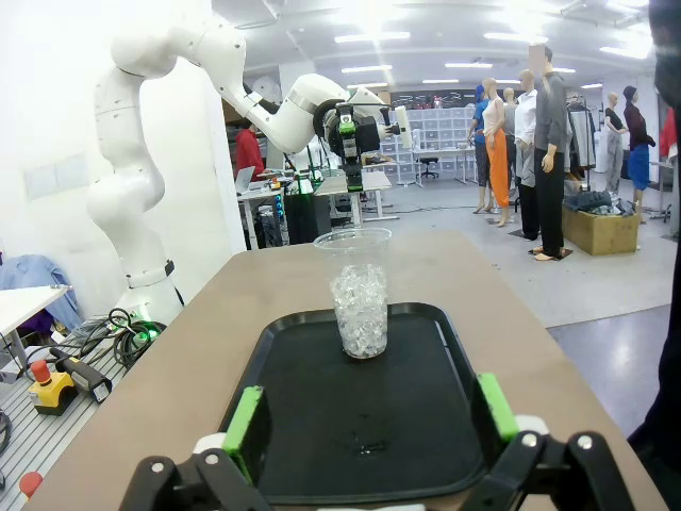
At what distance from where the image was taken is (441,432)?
0.317 m

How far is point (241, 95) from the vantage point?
0.734 m

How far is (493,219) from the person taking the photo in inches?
167.14

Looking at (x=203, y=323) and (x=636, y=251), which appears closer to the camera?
(x=203, y=323)

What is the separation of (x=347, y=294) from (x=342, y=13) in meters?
4.553

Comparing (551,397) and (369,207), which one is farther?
(369,207)

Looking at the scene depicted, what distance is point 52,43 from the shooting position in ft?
5.044

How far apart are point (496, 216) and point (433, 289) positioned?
13.813 feet

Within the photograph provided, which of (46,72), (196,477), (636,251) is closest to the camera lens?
(196,477)

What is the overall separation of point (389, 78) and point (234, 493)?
5922mm

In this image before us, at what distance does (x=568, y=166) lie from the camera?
3496mm

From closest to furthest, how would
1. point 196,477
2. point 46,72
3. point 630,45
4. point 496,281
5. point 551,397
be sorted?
1. point 196,477
2. point 551,397
3. point 496,281
4. point 46,72
5. point 630,45

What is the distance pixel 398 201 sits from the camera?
5353 millimetres

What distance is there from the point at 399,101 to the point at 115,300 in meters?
4.779

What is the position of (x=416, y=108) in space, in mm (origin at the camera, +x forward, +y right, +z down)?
(5393, 1247, -2392)

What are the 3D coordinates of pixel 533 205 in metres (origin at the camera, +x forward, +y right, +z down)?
(3.359, 1.923, -0.594)

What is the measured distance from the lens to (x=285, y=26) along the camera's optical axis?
13.410 feet

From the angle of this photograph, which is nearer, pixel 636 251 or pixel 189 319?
pixel 189 319

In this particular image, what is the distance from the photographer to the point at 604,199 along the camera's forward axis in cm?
284.8

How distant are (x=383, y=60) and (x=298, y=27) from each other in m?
1.561

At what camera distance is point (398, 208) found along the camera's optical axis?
5083 millimetres

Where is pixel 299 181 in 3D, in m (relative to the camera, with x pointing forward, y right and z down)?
(2.970, -0.264, -0.674)

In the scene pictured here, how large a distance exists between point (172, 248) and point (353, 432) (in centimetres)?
180.6
